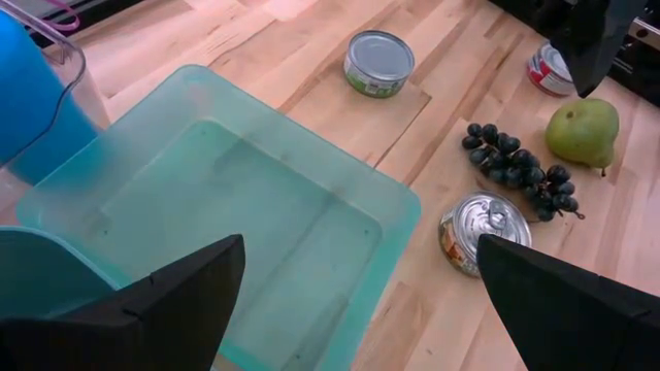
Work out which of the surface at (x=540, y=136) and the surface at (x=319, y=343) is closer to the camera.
The surface at (x=319, y=343).
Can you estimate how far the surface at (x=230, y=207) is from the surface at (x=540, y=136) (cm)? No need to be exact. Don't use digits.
Forty-two centimetres.
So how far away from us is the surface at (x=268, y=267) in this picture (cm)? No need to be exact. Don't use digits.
Thirty-one centimetres.
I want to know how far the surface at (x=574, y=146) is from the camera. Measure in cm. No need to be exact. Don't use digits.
Forty-one centimetres.
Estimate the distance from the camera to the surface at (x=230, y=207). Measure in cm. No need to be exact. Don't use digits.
Thirty-two centimetres.
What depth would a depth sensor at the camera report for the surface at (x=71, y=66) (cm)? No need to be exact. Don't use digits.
Twenty-nine centimetres.
